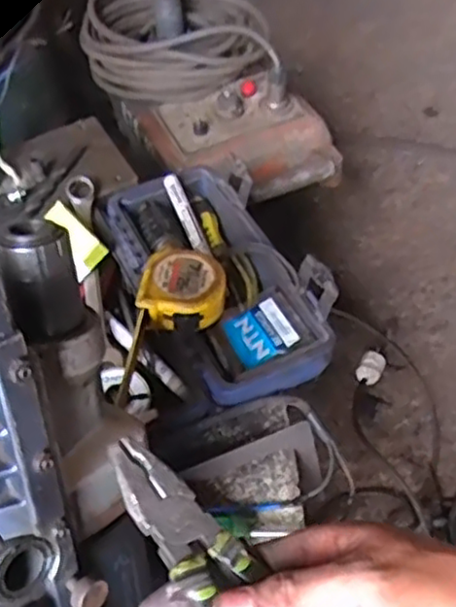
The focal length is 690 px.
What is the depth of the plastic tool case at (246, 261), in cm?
64.8
